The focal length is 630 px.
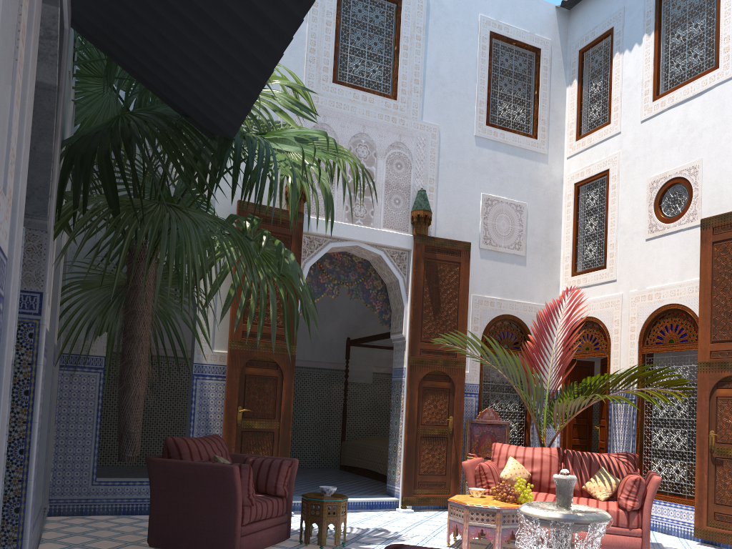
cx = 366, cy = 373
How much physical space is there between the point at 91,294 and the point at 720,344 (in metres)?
4.65

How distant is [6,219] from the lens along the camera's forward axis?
133 centimetres

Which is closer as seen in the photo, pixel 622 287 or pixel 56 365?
pixel 56 365

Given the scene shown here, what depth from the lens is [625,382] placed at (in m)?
4.63

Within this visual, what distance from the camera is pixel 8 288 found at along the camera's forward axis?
140 centimetres

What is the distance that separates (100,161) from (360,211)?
3.16 m

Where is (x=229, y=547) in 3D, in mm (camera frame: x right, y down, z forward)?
(-764, 976, 3515)

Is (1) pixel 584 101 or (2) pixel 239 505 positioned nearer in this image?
(2) pixel 239 505

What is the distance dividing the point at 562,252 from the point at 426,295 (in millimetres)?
1768

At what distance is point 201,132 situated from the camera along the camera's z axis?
124 inches

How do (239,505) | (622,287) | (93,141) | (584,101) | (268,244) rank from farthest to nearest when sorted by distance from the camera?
(584,101)
(622,287)
(268,244)
(239,505)
(93,141)

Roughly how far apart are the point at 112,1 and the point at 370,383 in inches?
248

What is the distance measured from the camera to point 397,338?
5909mm

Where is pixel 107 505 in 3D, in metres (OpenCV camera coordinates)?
(-1.93, 0.99, 4.68)

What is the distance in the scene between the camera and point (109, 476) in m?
6.32

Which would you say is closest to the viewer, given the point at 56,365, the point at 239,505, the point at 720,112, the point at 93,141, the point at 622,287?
the point at 93,141

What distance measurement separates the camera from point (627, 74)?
5.89m

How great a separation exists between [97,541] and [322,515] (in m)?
1.38

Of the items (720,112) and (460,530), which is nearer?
(460,530)

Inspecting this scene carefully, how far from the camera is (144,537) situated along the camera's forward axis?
13.1 ft

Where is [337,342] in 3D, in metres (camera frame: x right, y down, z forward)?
(-0.38, -0.42, 8.47)

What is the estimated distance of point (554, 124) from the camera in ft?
21.6

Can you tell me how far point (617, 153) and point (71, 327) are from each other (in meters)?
5.04
